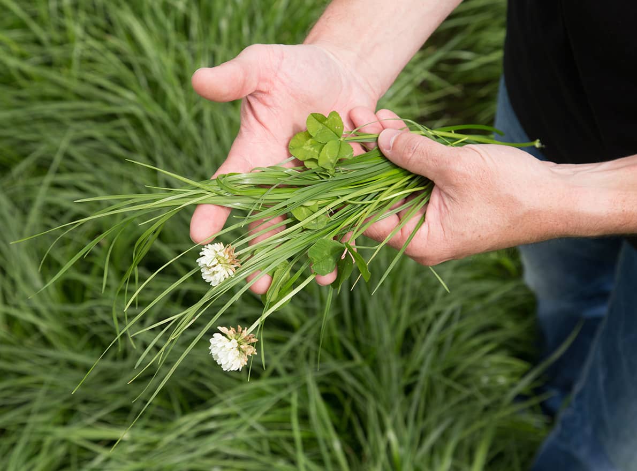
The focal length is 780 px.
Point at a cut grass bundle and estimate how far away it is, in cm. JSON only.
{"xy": [283, 207], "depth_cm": 57.8}
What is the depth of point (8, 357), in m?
0.850
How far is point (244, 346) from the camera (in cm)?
53.9
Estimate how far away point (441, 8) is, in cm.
64.6
